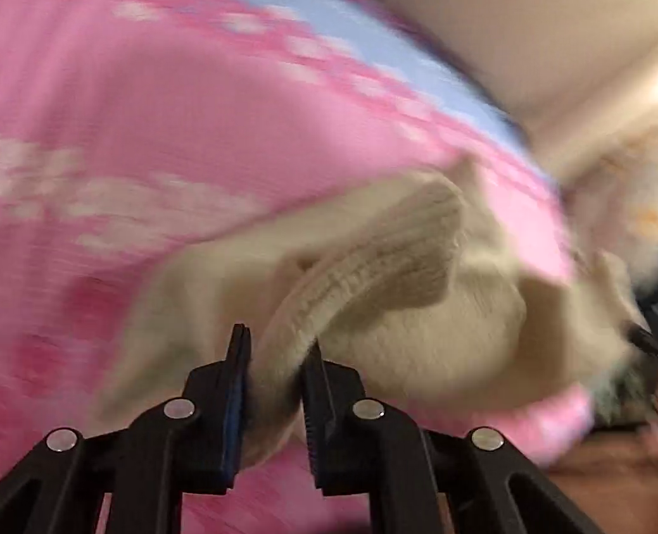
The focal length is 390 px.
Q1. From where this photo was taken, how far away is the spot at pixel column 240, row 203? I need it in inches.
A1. 10.9 in.

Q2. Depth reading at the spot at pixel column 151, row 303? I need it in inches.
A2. 8.2 in.

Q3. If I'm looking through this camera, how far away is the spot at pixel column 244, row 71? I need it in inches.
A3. 13.2 in.

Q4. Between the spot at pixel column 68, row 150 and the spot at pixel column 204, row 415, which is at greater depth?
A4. The spot at pixel column 68, row 150.

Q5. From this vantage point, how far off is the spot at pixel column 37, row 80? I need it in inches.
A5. 7.9 in.

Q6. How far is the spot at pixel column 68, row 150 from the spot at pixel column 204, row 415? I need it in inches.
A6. 8.7 in.

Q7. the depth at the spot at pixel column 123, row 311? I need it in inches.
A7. 7.9 in.

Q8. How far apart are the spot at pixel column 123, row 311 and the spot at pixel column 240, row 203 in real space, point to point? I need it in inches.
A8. 4.6 in.

